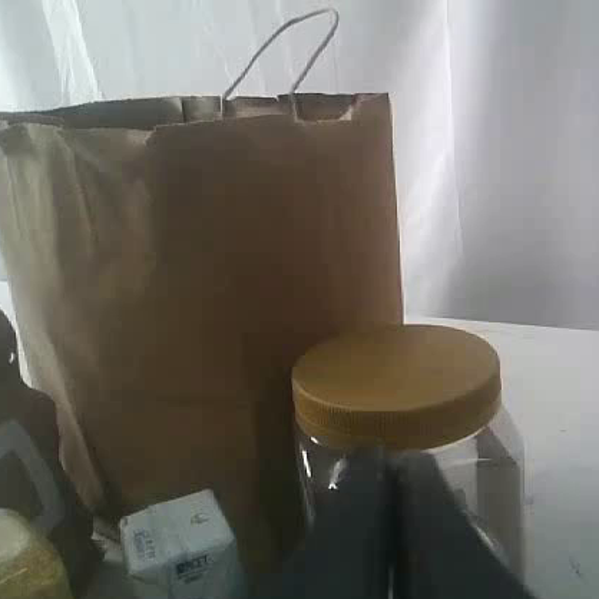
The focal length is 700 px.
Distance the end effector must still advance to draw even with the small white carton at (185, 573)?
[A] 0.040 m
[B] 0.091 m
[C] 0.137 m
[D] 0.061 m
C
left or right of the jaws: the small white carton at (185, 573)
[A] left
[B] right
A
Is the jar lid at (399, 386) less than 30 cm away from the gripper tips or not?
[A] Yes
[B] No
A
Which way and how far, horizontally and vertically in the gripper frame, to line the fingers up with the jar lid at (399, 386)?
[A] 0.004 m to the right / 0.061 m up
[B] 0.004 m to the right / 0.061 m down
B
